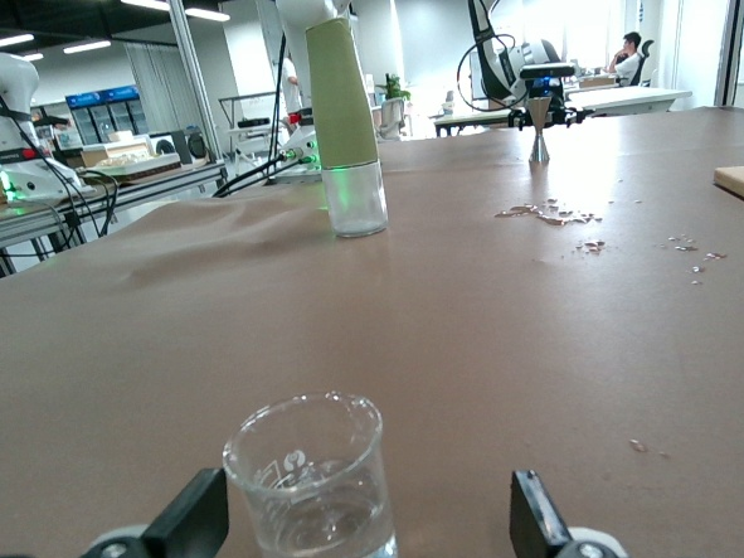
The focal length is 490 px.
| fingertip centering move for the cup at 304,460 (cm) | 2.5 to the left, then 0.3 up |
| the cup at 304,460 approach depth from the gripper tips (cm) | 1.0 |
